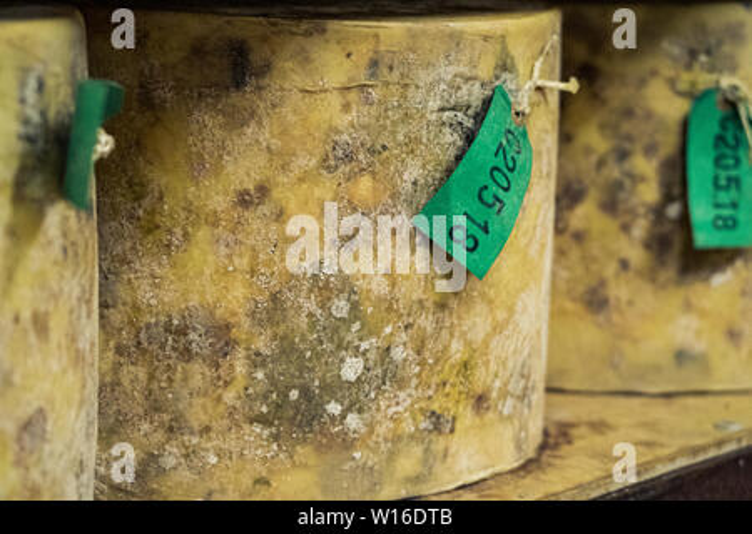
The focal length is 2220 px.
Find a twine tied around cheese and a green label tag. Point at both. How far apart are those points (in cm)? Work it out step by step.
Twine tied around cheese: at (540, 84), depth ≈ 106.5 cm
Green label tag: at (482, 192), depth ≈ 102.1 cm
Gap across the image ≈ 6.1 cm
Depth gap = 106.5 - 102.1 = 4.4 cm
Straight-line distance = √(gap across the image² + depth gap²) = √(6.1² + 4.4²) = 7.5 cm
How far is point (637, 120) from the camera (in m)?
1.207
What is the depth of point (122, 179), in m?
0.978
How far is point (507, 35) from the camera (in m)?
1.039
